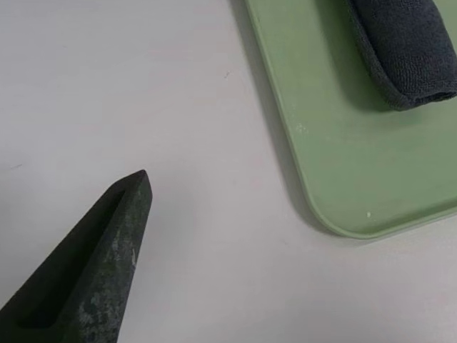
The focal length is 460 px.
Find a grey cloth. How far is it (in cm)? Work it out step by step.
Position in the image: (403, 43)
Edge pixels: (353, 30), (434, 3)
Span in the image = √((434 - 353)² + (30 - 3)²) = 85 px
True span ≈ 4.8 cm
Depth = focal length × true span / span in the image = 460 × 4.8 / 85 = 26.0 cm
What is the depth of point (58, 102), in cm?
25.3
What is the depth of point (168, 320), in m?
0.25
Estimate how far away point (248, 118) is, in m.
0.27
